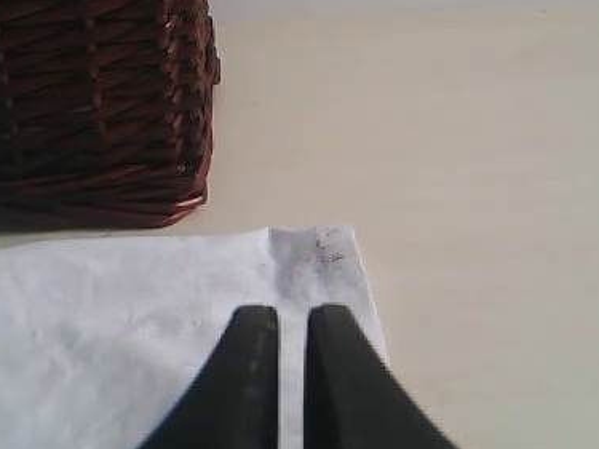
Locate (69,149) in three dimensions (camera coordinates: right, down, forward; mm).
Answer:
(-125, -41, 426)

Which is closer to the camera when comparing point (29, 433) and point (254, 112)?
point (29, 433)

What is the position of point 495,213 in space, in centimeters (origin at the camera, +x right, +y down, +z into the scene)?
(11.4, -0.7, 46.0)

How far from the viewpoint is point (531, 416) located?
34.7cm

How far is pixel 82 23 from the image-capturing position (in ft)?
1.243

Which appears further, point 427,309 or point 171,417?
point 427,309

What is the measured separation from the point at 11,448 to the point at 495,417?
0.201 metres

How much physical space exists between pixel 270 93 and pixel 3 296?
25.7 cm

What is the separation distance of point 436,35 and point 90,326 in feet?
1.342

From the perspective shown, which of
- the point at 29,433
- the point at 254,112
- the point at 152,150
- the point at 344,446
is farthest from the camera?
the point at 254,112

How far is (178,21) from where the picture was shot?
1.291 feet

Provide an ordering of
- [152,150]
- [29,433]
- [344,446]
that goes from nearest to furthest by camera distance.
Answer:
[344,446], [29,433], [152,150]

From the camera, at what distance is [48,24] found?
0.377 metres

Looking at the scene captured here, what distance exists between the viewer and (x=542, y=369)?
1.204 feet

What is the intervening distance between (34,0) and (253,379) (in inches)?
12.81

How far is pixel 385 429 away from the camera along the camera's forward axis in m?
0.085

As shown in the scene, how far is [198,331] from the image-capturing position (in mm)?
385

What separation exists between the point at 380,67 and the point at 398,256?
0.232 m

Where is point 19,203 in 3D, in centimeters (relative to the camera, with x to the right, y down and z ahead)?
(-15.7, -1.2, 44.4)

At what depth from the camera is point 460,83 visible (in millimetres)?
590

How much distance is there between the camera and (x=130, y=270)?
0.421 metres

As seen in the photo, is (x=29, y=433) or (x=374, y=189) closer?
(x=29, y=433)

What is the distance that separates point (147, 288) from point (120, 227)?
0.060 meters
